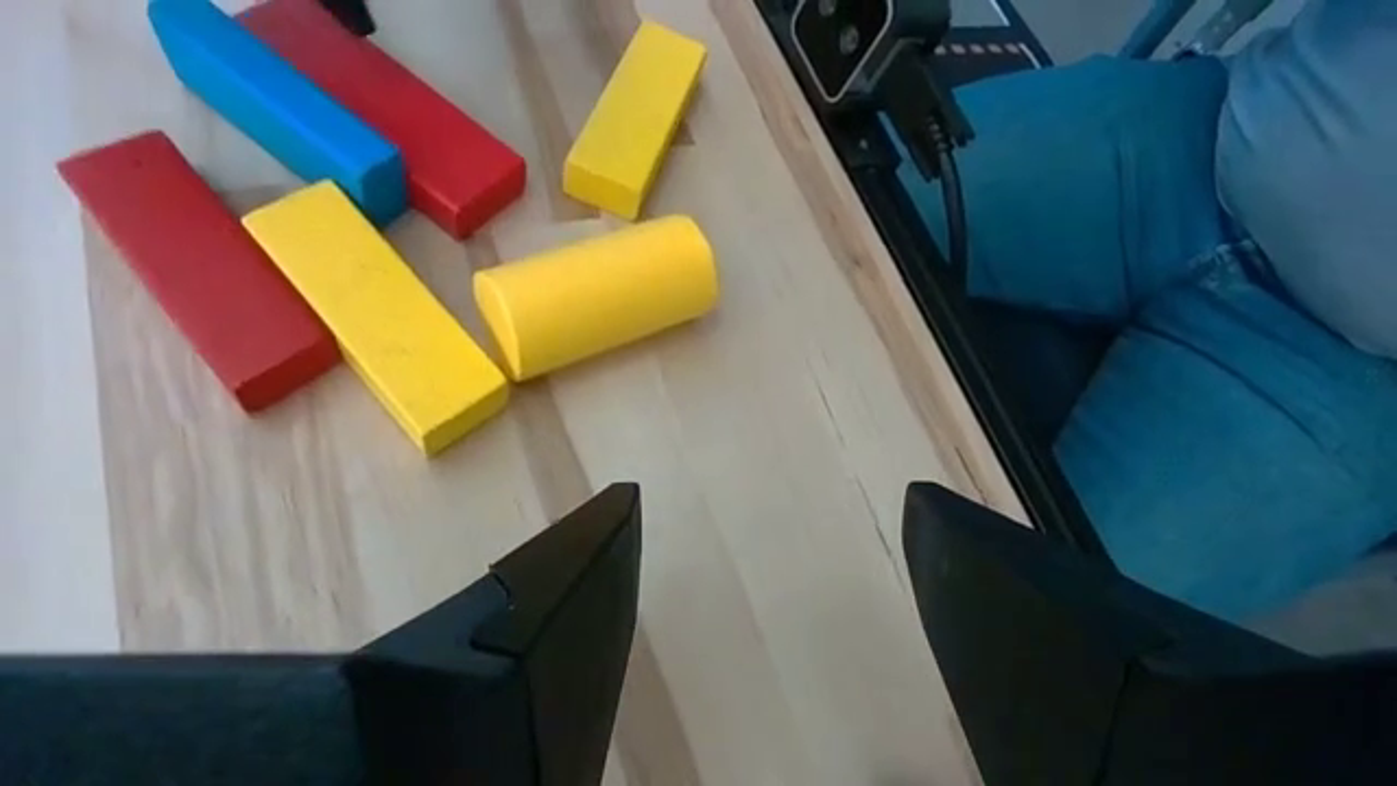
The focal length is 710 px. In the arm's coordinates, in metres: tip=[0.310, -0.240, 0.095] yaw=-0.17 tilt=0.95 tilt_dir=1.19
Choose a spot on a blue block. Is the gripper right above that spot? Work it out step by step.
Blue block: at (225, 64)
Spot straight below the gripper: (659, 646)
Error right in the picture ≈ -0.130 m
Error up in the picture ≈ 0.131 m
Picture right, in the arm's axes = (cos(yaw), sin(yaw)) = (cos(-0.17), sin(-0.17)) = (0.986, -0.169)
Picture up, in the arm's axes = (-sin(yaw), cos(yaw)) = (0.169, 0.986)
Move = error right · picture right + error up · picture up = -0.130 · (0.986, -0.169) + 0.131 · (0.169, 0.986) = (-0.106, 0.151) m
New position = tip + move = (0.310, -0.240) + (-0.106, 0.151) = (0.204, -0.089) m
Distance to move = √((-0.106)² + 0.151²) = 0.184 m
Lined up (within 0.02 m)? 0.184 ≥ 0.02, so no
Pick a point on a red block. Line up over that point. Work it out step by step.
Red block: at (254, 330)
Spot straight below the gripper: (659, 646)
Error right in the picture ≈ -0.105 m
Error up in the picture ≈ 0.060 m
Picture right, in the arm's axes = (cos(yaw), sin(yaw)) = (cos(-0.17), sin(-0.17)) = (0.986, -0.169)
Picture up, in the arm's axes = (-sin(yaw), cos(yaw)) = (0.169, 0.986)
Move = error right · picture right + error up · picture up = -0.105 · (0.986, -0.169) + 0.060 · (0.169, 0.986) = (-0.093, 0.077) m
New position = tip + move = (0.310, -0.240) + (-0.093, 0.077) = (0.217, -0.163) m
Distance to move = √((-0.093)² + 0.077²) = 0.121 m
Lined up before the move (within 0.02 m)? 0.121 ≥ 0.02, so no
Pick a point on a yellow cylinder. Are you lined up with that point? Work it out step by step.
Yellow cylinder: at (614, 287)
Spot straight below the gripper: (659, 646)
Error right in the picture ≈ -0.023 m
Error up in the picture ≈ 0.079 m
Picture right, in the arm's axes = (cos(yaw), sin(yaw)) = (cos(-0.17), sin(-0.17)) = (0.986, -0.169)
Picture up, in the arm's axes = (-sin(yaw), cos(yaw)) = (0.169, 0.986)
Move = error right · picture right + error up · picture up = -0.023 · (0.986, -0.169) + 0.079 · (0.169, 0.986) = (-0.009, 0.082) m
New position = tip + move = (0.310, -0.240) + (-0.009, 0.082) = (0.301, -0.158) m
Distance to move = √((-0.009)² + 0.082²) = 0.082 m
Lined up (within 0.02 m)? 0.082 ≥ 0.02, so no
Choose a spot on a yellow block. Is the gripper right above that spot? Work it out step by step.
Yellow block: at (428, 372)
Spot straight below the gripper: (659, 646)
Error right in the picture ≈ -0.064 m
Error up in the picture ≈ 0.055 m
Picture right, in the arm's axes = (cos(yaw), sin(yaw)) = (cos(-0.17), sin(-0.17)) = (0.986, -0.169)
Picture up, in the arm's axes = (-sin(yaw), cos(yaw)) = (0.169, 0.986)
Move = error right · picture right + error up · picture up = -0.064 · (0.986, -0.169) + 0.055 · (0.169, 0.986) = (-0.054, 0.065) m
New position = tip + move = (0.310, -0.240) + (-0.054, 0.065) = (0.256, -0.175) m
Distance to move = √((-0.054)² + 0.065²) = 0.085 m
Lined up (within 0.02 m)? 0.085 ≥ 0.02, so no
